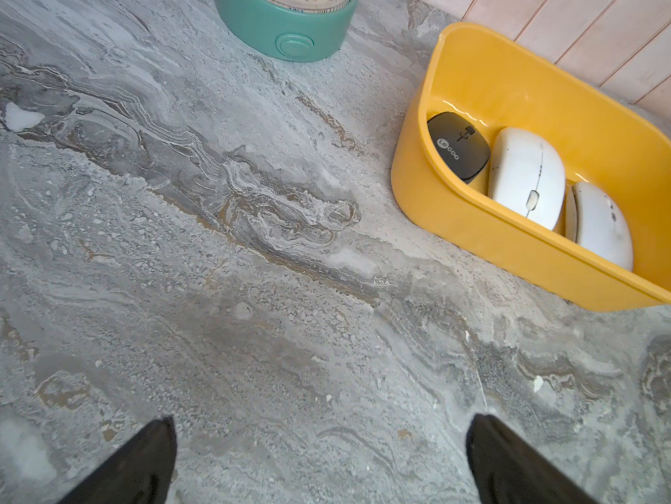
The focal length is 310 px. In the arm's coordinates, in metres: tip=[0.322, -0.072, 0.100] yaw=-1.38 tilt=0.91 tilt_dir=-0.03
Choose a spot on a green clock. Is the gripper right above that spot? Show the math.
Green clock: at (285, 8)
Spot straight below the gripper: (280, 413)
Error right in the image: about -0.016 m
Error up in the image: about 0.258 m
Image right, in the arm's axes = (cos(yaw), sin(yaw)) = (cos(-1.38), sin(-1.38)) = (0.190, -0.982)
Image up, in the arm's axes = (-sin(yaw), cos(yaw)) = (0.982, 0.190)
Move = error right * image right + error up * image up = -0.016 * (0.190, -0.982) + 0.258 * (0.982, 0.190) = (0.250, 0.065) m
Goal = tip + move = (0.322, -0.072) + (0.250, 0.065) = (0.572, -0.007) m
Length of the move = sqrt(0.250^2 + 0.065^2) = 0.258 m
Lined up (within 0.02 m)? 0.258 >= 0.02, so no
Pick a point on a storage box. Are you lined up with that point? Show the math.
Storage box: at (488, 81)
Spot straight below the gripper: (280, 413)
Error right in the image: about 0.161 m
Error up in the image: about 0.241 m
Image right, in the arm's axes = (cos(yaw), sin(yaw)) = (cos(-1.38), sin(-1.38)) = (0.190, -0.982)
Image up, in the arm's axes = (-sin(yaw), cos(yaw)) = (0.982, 0.190)
Move = error right * image right + error up * image up = 0.161 * (0.190, -0.982) + 0.241 * (0.982, 0.190) = (0.267, -0.112) m
Goal = tip + move = (0.322, -0.072) + (0.267, -0.112) = (0.589, -0.184) m
Length of the move = sqrt(0.267^2 + (-0.112)^2) = 0.290 m
Lined up (within 0.02 m)? 0.290 >= 0.02, so no
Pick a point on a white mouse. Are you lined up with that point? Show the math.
White mouse: at (529, 183)
Spot straight below the gripper: (280, 413)
Error right in the image: about 0.182 m
Error up in the image: about 0.150 m
Image right, in the arm's axes = (cos(yaw), sin(yaw)) = (cos(-1.38), sin(-1.38)) = (0.190, -0.982)
Image up, in the arm's axes = (-sin(yaw), cos(yaw)) = (0.982, 0.190)
Move = error right * image right + error up * image up = 0.182 * (0.190, -0.982) + 0.150 * (0.982, 0.190) = (0.182, -0.150) m
Goal = tip + move = (0.322, -0.072) + (0.182, -0.150) = (0.504, -0.222) m
Length of the move = sqrt(0.182^2 + (-0.150)^2) = 0.236 m
Lined up (within 0.02 m)? 0.236 >= 0.02, so no
